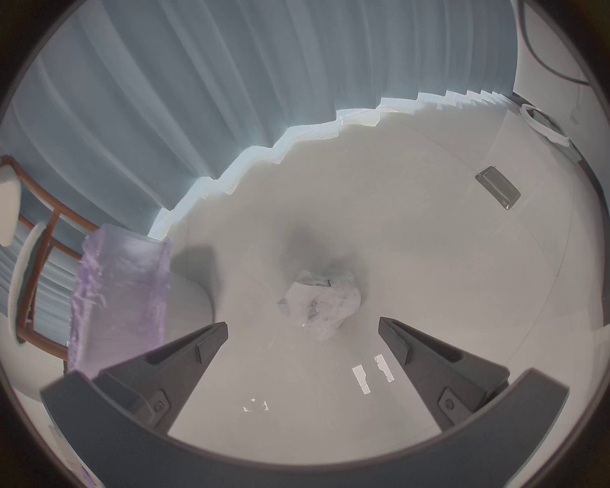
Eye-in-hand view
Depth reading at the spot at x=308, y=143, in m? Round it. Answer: about 0.47 metres
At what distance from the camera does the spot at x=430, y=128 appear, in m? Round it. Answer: about 0.38 metres
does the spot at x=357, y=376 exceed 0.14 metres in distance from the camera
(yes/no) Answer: yes
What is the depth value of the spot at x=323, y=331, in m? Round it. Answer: about 0.22 metres
